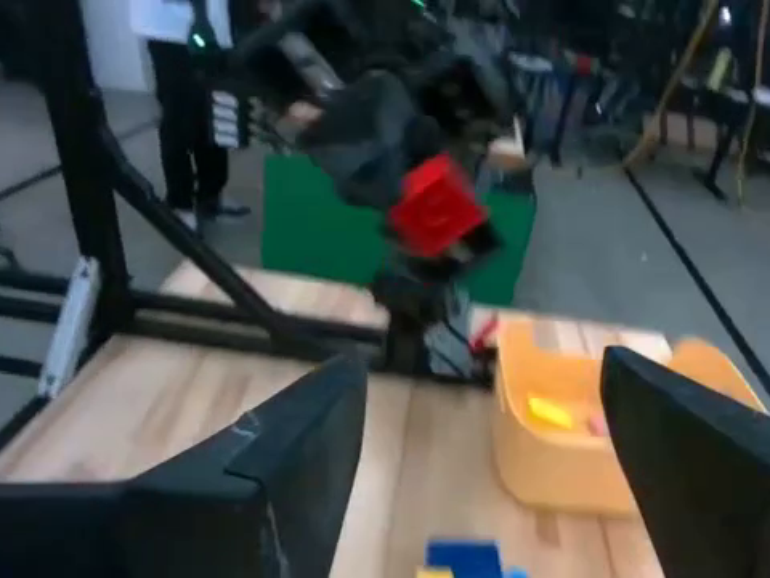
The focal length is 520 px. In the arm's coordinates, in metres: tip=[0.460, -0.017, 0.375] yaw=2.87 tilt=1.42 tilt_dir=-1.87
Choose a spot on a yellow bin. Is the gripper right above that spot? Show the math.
Yellow bin: pixel (557, 466)
Going straight down, the gripper lands: below the picture
Error right in the picture ~ 0.139 m
Error up in the picture ~ 0.249 m
Picture right, in the arm's axes = (cos(yaw), sin(yaw)) = (cos(2.87), sin(2.87)) = (-0.963, 0.268)
Picture up, in the arm's axes = (-sin(yaw), cos(yaw)) = (-0.268, -0.963)
Move = error right * picture right + error up * picture up = 0.139 * (-0.963, 0.268) + 0.249 * (-0.268, -0.963) = (-0.201, -0.203) m
Target = tip + move = (0.460, -0.017) + (-0.201, -0.203) = (0.259, -0.220) m
Length of the move = sqrt((-0.201)**2 + (-0.203)**2) = 0.286 m
Lined up (within 0.02 m)? 0.286 >= 0.02, so no
